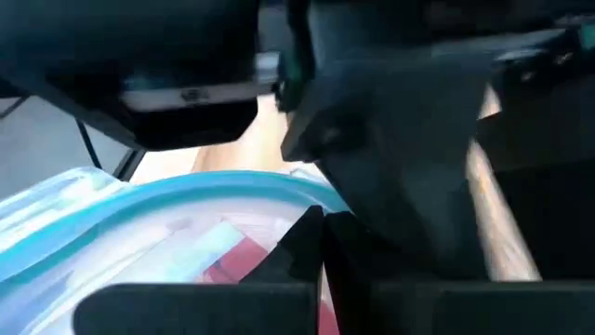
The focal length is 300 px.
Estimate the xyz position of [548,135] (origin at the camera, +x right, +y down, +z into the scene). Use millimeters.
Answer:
(57, -7, 67)

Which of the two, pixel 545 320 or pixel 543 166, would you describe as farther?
pixel 543 166

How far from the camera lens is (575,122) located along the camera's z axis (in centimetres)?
6.1

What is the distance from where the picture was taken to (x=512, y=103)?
0.244ft

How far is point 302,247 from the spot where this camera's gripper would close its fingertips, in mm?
38

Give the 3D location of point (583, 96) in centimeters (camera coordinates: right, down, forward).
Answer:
(5.8, -1.4, 6.0)

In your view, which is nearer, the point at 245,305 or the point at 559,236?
the point at 245,305

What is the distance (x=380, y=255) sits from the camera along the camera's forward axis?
0.223ft

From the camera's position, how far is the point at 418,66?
0.162 feet

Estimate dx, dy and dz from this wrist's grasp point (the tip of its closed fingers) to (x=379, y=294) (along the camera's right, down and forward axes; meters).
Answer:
(0.005, 0.005, -0.054)

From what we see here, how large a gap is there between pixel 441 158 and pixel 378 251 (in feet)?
0.092

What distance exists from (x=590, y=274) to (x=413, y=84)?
0.054 m

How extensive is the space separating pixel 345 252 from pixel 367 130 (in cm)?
3.2

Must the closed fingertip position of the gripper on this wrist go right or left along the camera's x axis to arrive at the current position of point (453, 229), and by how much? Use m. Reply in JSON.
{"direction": "right", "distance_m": 0.018}

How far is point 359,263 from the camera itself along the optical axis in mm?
65

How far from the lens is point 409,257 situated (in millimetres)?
66

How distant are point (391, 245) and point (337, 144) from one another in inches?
1.06

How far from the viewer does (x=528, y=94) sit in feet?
0.231

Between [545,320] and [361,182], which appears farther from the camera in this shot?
[361,182]

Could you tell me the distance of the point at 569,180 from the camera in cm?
6.3

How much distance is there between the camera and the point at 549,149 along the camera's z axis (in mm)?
67

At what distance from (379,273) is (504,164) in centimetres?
4.7

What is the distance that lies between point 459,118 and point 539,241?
0.138ft

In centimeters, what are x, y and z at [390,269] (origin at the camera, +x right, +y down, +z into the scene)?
(2.0, 2.1, 6.2)
